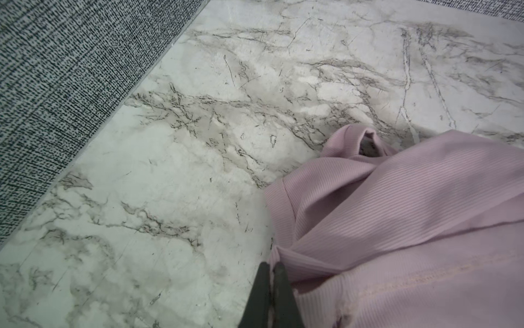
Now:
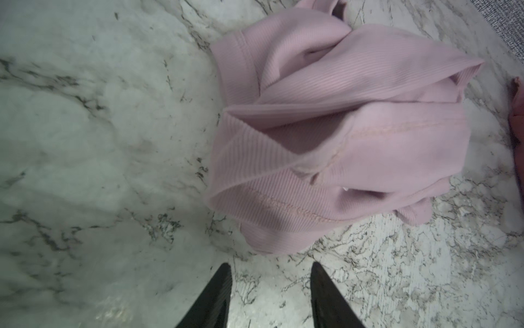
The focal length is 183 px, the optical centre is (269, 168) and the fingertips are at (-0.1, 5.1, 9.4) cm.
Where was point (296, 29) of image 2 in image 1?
[319, 182]
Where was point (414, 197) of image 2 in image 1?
out of view
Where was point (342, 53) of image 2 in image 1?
[364, 196]
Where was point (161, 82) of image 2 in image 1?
[233, 219]
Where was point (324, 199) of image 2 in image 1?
out of view
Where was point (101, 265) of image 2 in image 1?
out of view
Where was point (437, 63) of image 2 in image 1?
[490, 185]
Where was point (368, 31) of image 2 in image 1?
[393, 163]
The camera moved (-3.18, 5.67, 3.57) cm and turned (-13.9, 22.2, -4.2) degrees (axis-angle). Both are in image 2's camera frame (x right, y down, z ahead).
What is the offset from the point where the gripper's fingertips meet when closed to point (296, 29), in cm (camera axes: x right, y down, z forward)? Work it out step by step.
Same point in image 1: (319, 182)
Lens distortion: small, but non-square pixels can throw off triangulation
Depth ≈ 11.8 cm
Right of the camera ≈ 1.8 cm
Down from the camera ≈ -8.4 cm
From the fingertips = (right, down, depth) − fingertips = (1.8, -8.4, 11.8) − (-0.1, 5.1, 9.4) = (1.9, -13.5, 2.4) cm
Between the fingers? no
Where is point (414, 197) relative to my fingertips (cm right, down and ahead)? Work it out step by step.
Same point in image 1: out of view, so can't triangulate
Depth ≈ 14.8 cm
Right of the camera ≈ 11.8 cm
Down from the camera ≈ 2.2 cm
From the fingertips = (right, down, depth) − fingertips = (11.8, 2.2, 14.8) − (-0.1, 5.1, 9.4) = (11.9, -2.9, 5.4) cm
Between the fingers? no
